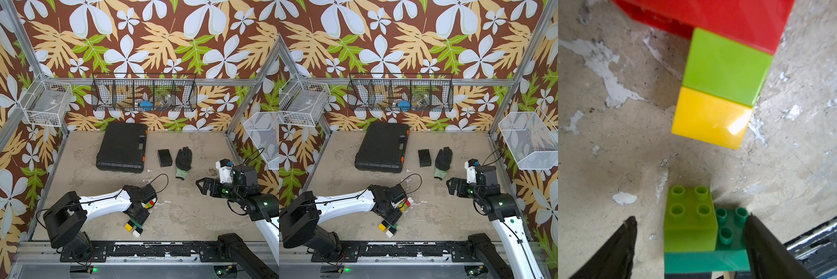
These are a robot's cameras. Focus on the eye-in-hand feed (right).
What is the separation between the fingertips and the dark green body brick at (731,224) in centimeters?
3.3
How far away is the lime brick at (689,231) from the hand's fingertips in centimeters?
0.6
